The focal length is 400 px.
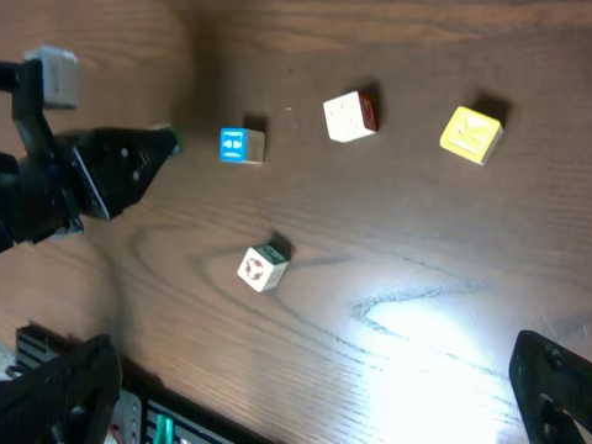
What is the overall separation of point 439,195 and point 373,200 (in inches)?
2.14

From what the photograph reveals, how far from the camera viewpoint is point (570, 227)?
0.262 meters

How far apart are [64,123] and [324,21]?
0.406 metres

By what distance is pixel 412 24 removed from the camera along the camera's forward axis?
308 mm

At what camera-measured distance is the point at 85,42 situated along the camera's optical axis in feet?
1.709

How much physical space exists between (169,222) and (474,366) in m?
0.341

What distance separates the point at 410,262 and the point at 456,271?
3.7 centimetres

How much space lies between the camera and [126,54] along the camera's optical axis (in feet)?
1.584

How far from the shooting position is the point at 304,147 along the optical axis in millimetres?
365

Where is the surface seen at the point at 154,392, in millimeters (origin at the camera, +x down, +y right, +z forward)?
(204, -168, 481)

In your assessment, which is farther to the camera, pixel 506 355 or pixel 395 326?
pixel 395 326

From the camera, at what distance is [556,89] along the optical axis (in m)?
0.262

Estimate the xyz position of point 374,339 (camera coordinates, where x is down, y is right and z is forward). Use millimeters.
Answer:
(101, 67, 341)

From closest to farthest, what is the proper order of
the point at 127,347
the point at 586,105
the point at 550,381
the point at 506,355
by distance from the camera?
the point at 550,381
the point at 586,105
the point at 506,355
the point at 127,347

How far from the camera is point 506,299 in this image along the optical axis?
28.5cm

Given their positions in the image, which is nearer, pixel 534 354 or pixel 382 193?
pixel 534 354

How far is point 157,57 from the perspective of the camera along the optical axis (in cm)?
45.6

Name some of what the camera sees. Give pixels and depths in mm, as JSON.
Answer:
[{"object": "yellow block", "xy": [470, 133], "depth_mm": 264}, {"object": "blue-faced block", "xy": [242, 146], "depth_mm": 362}, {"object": "white block", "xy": [349, 116], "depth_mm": 308}]
